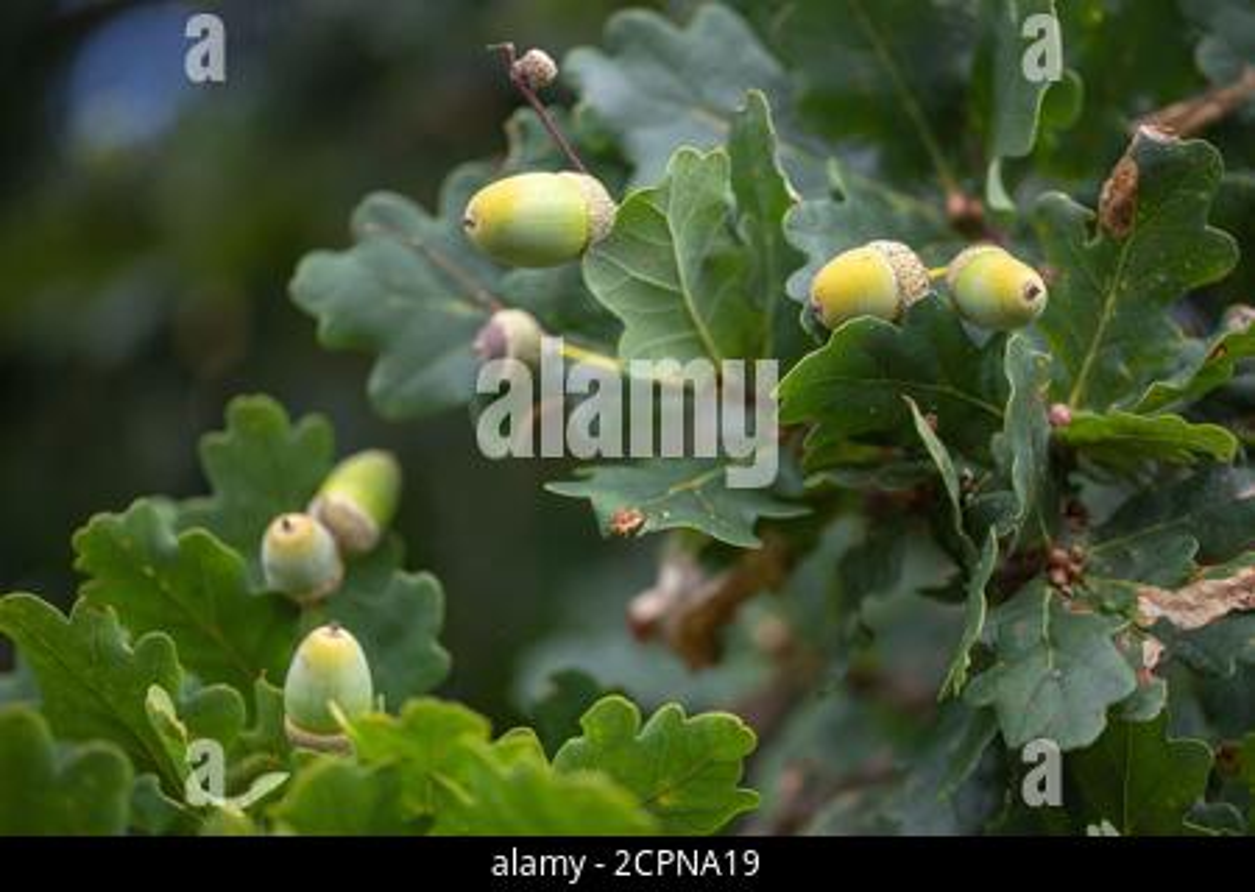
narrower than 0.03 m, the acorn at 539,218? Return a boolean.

True

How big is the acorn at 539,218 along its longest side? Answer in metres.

The overall length of the acorn at 539,218 works out to 0.03 m.

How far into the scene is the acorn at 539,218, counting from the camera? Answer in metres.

The picture puts the acorn at 539,218 at a depth of 0.56 m.

